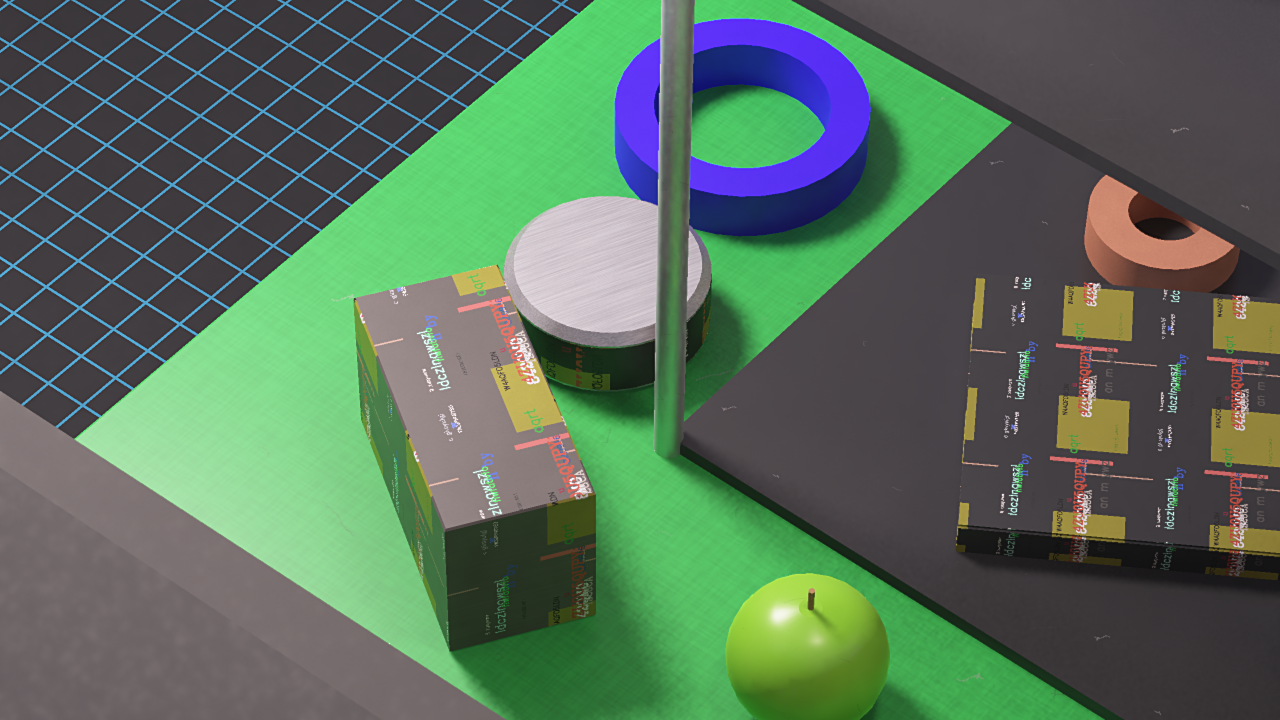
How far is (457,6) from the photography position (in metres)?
2.956

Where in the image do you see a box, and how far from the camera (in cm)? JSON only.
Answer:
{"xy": [476, 457], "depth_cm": 149.7}

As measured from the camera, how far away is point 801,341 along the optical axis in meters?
1.629

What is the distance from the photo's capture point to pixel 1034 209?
1681mm

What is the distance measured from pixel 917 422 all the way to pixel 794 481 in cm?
6.0

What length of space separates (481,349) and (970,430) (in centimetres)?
20.0

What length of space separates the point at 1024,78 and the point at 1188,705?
11.41 inches

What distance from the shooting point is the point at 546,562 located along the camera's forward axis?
150.6 centimetres

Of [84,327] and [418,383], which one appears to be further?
[84,327]

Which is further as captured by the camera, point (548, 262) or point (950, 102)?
point (950, 102)

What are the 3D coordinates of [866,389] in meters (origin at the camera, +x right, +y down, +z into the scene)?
(0.092, 0.012, 1.611)

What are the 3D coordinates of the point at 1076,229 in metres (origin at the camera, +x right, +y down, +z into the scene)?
(0.184, -0.055, 1.673)

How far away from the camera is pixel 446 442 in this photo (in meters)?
1.502

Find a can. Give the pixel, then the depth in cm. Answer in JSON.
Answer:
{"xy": [600, 291], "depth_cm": 160.8}

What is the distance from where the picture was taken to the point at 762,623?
57.92 inches

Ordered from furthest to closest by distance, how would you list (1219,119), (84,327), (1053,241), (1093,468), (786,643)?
(84,327)
(1053,241)
(1093,468)
(786,643)
(1219,119)

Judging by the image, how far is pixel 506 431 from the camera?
150.6 cm

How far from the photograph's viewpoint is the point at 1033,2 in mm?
1366

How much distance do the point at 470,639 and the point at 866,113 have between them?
12.47 inches
